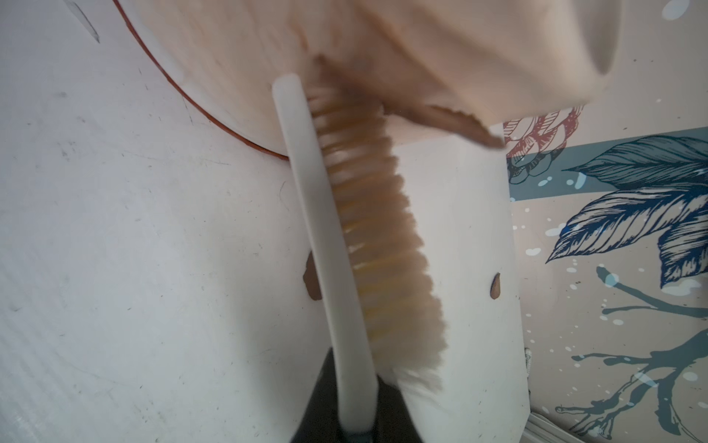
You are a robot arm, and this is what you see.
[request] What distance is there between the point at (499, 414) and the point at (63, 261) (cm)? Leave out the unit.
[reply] 67.2
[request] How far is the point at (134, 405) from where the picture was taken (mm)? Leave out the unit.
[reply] 140
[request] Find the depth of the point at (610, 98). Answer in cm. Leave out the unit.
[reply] 39.4
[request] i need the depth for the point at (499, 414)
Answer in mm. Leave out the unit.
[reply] 499
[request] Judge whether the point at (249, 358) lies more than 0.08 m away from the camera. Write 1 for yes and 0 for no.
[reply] 1
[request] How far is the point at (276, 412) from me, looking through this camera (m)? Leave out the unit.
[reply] 0.194
